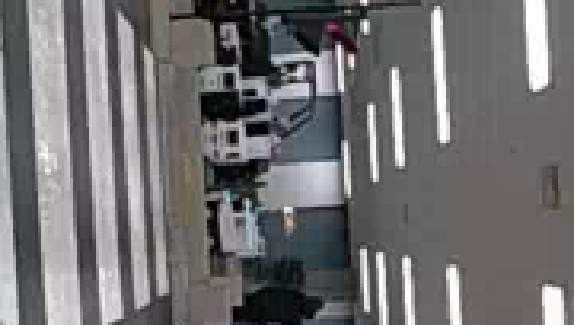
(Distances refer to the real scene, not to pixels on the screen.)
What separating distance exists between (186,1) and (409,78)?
2709mm

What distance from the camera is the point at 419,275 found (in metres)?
8.211

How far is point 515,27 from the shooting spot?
479.1 centimetres

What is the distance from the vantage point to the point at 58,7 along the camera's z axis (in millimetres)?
3724

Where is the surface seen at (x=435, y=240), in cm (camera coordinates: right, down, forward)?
(150.3, 82.1, 727.9)

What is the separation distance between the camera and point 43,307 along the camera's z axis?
307.6 cm

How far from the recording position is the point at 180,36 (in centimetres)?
695.4

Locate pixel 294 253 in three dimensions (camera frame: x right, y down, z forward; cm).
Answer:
(10.5, 149.7, 1129.8)

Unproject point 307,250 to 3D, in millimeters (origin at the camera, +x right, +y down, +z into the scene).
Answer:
(311, 1444, 11304)

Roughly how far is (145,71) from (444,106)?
2776 mm

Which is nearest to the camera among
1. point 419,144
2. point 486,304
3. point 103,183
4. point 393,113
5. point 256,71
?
point 103,183

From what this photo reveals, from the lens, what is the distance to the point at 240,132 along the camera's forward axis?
963.3cm

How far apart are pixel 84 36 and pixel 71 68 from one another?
38.9 centimetres

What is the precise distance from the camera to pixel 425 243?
25.448ft

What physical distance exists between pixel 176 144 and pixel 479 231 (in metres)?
3.260

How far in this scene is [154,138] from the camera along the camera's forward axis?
6.304m

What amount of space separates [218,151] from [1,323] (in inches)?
274.62

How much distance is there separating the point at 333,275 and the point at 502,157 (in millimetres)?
6487

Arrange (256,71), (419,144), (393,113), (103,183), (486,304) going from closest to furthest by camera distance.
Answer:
(103,183) < (486,304) < (419,144) < (393,113) < (256,71)

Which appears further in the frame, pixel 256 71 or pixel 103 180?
pixel 256 71

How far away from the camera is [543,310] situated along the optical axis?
437.2cm

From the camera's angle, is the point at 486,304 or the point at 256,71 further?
the point at 256,71
